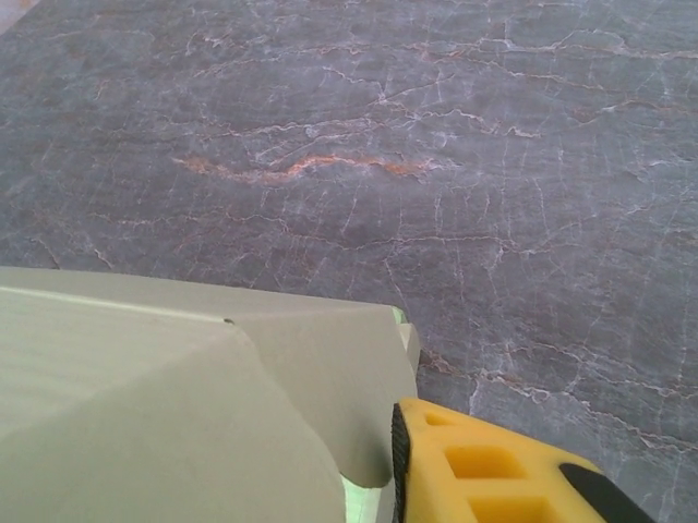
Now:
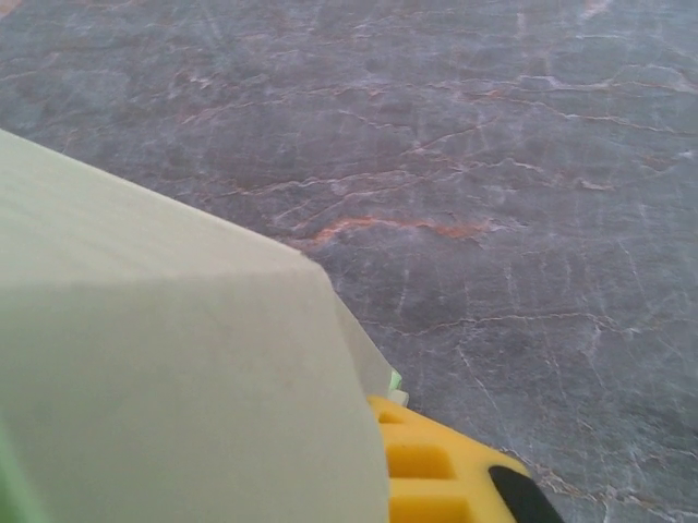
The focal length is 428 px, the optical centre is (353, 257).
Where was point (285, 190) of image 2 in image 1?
[268, 132]
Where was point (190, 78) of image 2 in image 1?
[204, 38]
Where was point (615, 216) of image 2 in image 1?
[536, 159]
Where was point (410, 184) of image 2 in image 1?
[370, 129]
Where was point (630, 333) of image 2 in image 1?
[527, 254]
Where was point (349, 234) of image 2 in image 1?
[314, 169]
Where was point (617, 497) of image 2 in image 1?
[488, 377]
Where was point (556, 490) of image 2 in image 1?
[441, 370]
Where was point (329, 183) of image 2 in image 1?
[305, 128]
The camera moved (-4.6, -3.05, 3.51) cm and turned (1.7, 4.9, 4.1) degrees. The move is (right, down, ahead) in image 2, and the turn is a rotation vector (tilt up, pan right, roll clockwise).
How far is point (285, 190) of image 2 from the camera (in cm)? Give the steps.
Match in image 1: (268, 132)
Lens distortion: small
With the camera's turn undone = (268, 132) rotated by (-1.7, -4.9, -4.1) degrees = (222, 151)
Parallax in x = 222 − 285 = -63 px
Pixels from centre = 222 − 353 = -131 px
Depth = (focal length × move right − pixels from centre × move ahead) / parallax = (428 × (-4.6) − (-131) × 3.51) / (-63) = (-1968.8 − (-459.81)) / (-63) = -1508.99 / (-63) = 24.0 cm
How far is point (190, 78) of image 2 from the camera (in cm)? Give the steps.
Match in image 1: (204, 38)
Lens distortion: small
With the camera's turn undone = (204, 38) rotated by (-1.7, -4.9, -4.1) degrees = (149, 59)
Parallax in x = 149 − 190 = -41 px
Pixels from centre = 149 − 353 = -204 px
Depth = (focal length × move right − pixels from centre × move ahead) / parallax = (428 × (-4.6) − (-204) × 3.51) / (-41) = (-1968.8 − (-716.04)) / (-41) = -1252.76 / (-41) = 30.6 cm
